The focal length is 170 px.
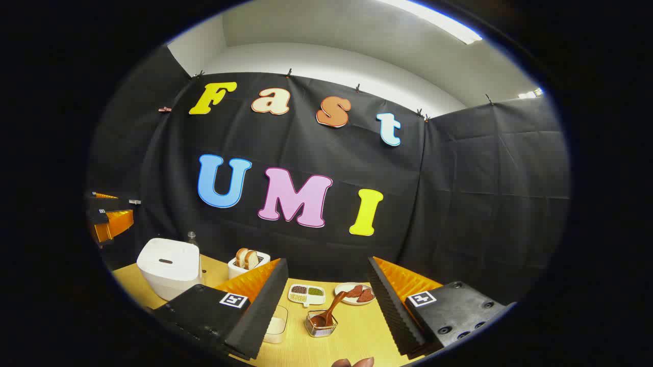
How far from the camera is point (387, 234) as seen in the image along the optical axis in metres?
0.935

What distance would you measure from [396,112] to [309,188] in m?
0.936

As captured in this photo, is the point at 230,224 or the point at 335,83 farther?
the point at 335,83

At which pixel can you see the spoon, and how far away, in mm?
[332,308], 365 mm

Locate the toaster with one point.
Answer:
(236, 272)

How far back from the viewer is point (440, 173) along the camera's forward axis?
2.916ft

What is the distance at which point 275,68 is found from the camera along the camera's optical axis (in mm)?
901

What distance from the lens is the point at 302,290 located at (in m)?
0.588

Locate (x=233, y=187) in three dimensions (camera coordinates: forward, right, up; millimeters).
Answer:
(789, -507, -2)

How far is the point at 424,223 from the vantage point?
35.08 inches

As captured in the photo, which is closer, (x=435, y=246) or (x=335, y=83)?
(x=435, y=246)

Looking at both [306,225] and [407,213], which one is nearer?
[306,225]

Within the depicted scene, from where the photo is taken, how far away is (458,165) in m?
0.764

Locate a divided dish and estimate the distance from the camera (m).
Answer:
(306,294), 0.561 m

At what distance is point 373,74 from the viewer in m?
1.204

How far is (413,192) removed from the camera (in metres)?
1.001

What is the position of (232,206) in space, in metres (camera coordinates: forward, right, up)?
(0.785, -0.515, -0.116)

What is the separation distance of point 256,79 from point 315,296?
1477 mm

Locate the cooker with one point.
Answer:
[168,265]

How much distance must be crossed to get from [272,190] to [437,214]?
3.214 feet

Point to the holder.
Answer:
(322, 325)

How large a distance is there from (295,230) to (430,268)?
84.3 cm
